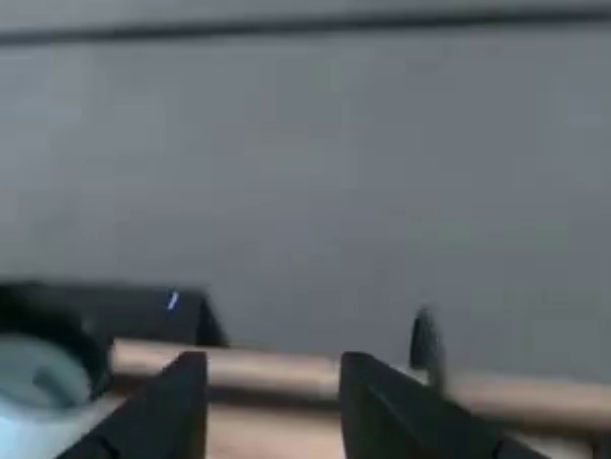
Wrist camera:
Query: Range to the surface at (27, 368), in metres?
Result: 0.41 m
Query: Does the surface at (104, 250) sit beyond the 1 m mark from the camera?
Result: yes
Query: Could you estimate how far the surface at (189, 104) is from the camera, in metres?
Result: 1.95 m
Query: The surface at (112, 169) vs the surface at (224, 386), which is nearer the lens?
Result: the surface at (224, 386)
